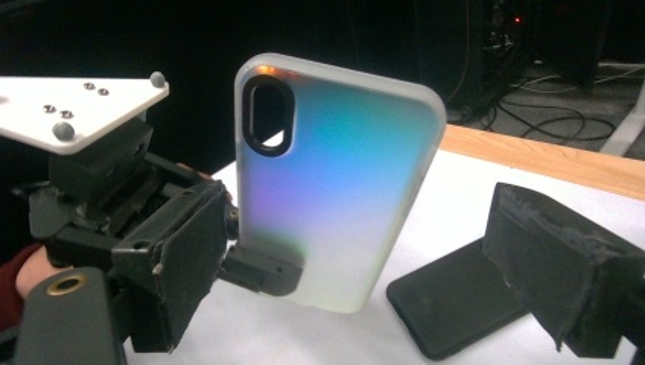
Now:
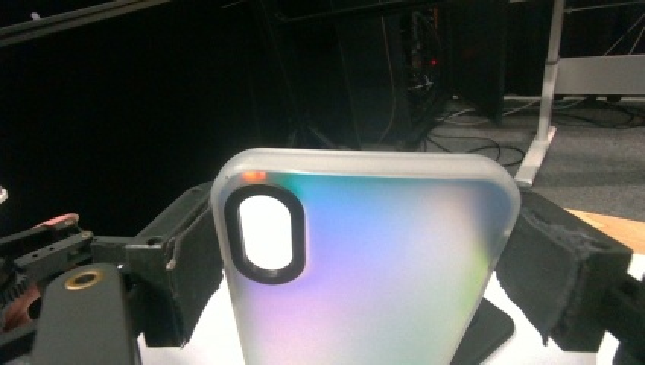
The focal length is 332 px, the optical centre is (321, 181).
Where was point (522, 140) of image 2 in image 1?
[614, 113]
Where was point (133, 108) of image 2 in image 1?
[205, 53]
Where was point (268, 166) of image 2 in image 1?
moved
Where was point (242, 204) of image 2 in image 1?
moved
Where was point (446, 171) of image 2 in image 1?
moved
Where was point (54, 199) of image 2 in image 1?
hidden
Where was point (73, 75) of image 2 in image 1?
[155, 17]
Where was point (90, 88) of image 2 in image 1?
[169, 31]
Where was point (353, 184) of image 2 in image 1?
moved
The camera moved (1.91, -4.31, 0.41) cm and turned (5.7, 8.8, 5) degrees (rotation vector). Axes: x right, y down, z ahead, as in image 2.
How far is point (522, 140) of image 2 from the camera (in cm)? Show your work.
In image 1: (614, 113)
Lens distortion: small
With the camera's turn undone = (614, 113) rotated by (-5.7, -8.8, -5) degrees = (525, 132)
Shift in y = 132 - 140 = -8 px, too small to triangulate
Depth by eye ≈ 163.3 cm
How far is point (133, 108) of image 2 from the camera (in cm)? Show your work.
In image 1: (205, 53)
Lens distortion: small
With the camera's turn undone = (205, 53) rotated by (-5.7, -8.8, -5) degrees = (139, 95)
Shift in y = 95 - 108 = -13 px
Pixels from centre = 95 - 181 = -86 px
Depth = (focal length · move down - pixels from centre · move ahead) / shift = (332 · (-4.31) - (-86) · 0.41) / (-13) = (-1430.92 - (-35.26)) / (-13) = -1395.66 / (-13) = 107.4 cm
